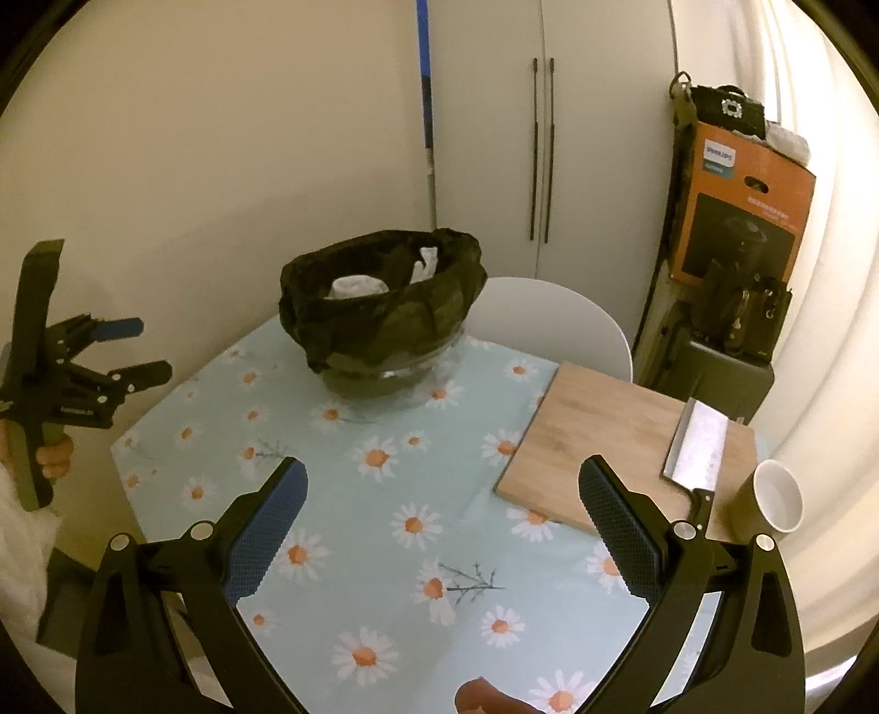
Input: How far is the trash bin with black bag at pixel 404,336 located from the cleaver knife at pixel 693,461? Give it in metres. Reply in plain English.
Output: Around 0.390 metres, point to point.
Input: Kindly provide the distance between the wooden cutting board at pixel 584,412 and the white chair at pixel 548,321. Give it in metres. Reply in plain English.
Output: Approximately 0.207 metres.
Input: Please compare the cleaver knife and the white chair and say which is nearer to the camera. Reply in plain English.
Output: Going with the cleaver knife.
